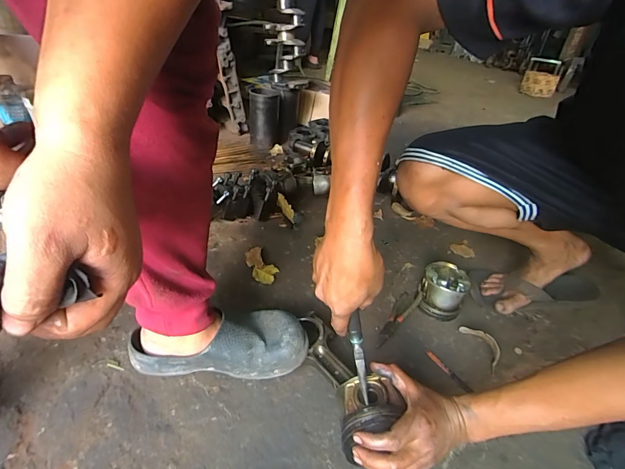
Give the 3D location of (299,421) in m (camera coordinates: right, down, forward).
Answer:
(-0.018, 0.269, 0.504)

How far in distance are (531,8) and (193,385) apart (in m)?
0.61

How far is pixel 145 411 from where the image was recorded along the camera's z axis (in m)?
0.49

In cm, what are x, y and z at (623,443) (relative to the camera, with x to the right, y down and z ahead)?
(44.5, 30.0, 49.8)

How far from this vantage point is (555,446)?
0.51 metres

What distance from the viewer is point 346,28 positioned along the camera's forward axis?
357 millimetres

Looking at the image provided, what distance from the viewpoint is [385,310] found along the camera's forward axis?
0.71m

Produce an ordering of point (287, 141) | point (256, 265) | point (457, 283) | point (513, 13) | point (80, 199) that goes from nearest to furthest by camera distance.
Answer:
point (80, 199) → point (513, 13) → point (457, 283) → point (256, 265) → point (287, 141)

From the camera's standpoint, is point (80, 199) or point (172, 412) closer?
point (80, 199)

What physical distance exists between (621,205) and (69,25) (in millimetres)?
646

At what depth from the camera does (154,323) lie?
1.607 ft

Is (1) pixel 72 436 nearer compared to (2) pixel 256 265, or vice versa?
(1) pixel 72 436

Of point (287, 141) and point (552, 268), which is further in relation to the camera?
point (287, 141)

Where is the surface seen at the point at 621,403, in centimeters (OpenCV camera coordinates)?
(30.4, 16.6, 34.2)

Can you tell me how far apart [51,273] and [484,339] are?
0.68m

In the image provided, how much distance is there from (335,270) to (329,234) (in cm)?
3.7

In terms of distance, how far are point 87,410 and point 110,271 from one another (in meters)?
0.41

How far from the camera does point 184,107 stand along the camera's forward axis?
13.39 inches

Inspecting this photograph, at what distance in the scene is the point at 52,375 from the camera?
523 millimetres

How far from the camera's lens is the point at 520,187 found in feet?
1.73

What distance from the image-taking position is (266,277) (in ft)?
2.44

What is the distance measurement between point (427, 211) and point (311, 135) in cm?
86.2

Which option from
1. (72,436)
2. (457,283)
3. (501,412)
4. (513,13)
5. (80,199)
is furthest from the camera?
(457,283)
